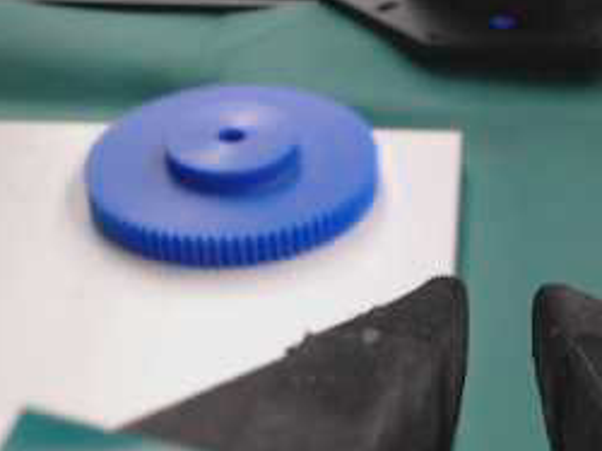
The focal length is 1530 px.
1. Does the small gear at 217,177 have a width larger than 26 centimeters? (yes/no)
no
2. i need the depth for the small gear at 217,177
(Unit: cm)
56.2 centimeters
